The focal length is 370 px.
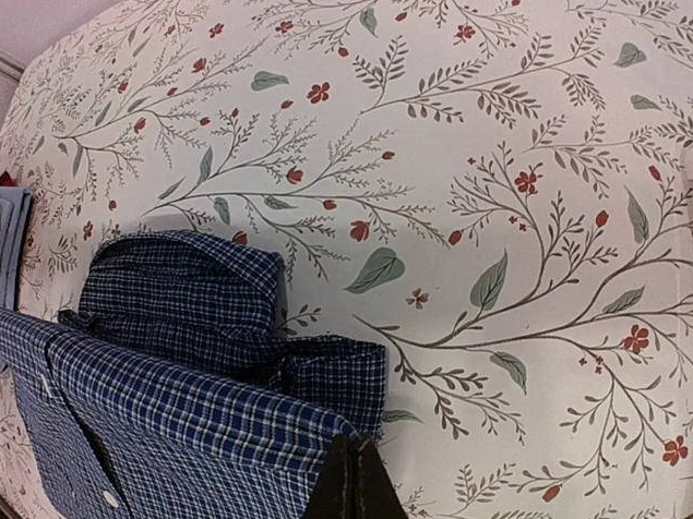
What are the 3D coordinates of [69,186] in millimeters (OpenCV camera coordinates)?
(-282, -73, 302)

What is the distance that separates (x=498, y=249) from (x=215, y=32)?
29.1 cm

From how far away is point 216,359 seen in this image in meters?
0.201

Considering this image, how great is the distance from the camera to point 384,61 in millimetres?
220

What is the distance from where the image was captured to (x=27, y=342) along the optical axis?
6.57 inches

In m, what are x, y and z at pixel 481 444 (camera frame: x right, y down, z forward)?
(0.070, 0.096, 0.169)

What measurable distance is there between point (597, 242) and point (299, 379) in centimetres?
17.4

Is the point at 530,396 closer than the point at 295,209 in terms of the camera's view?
Yes

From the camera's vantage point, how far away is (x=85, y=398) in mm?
159

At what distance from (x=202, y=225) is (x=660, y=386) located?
0.299 meters

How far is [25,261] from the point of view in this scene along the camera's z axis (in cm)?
31.3

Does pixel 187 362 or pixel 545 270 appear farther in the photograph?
pixel 187 362

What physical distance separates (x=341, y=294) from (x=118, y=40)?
0.403m

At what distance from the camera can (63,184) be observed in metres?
0.306

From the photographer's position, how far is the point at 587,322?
0.163m

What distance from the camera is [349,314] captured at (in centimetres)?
20.0

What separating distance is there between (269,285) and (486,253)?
11.8 cm

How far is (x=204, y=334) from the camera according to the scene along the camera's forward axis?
0.673 feet

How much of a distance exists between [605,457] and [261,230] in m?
0.241

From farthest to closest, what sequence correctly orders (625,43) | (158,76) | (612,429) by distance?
(158,76), (625,43), (612,429)

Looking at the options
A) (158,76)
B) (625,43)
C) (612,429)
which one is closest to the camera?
(612,429)

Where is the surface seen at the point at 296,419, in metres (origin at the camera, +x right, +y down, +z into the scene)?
(-0.018, 0.059, 0.128)
